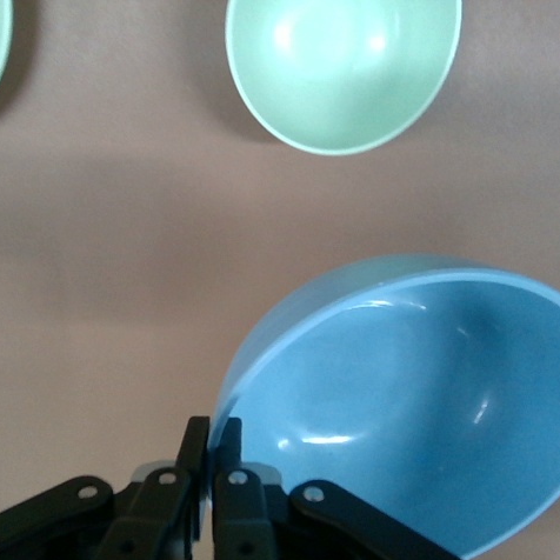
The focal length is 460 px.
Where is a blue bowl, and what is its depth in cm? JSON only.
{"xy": [428, 382], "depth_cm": 19.2}
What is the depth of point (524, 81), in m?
0.33
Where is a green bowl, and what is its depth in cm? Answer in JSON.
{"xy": [337, 75], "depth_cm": 30.7}
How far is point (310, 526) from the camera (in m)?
0.10
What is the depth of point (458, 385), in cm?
18.7
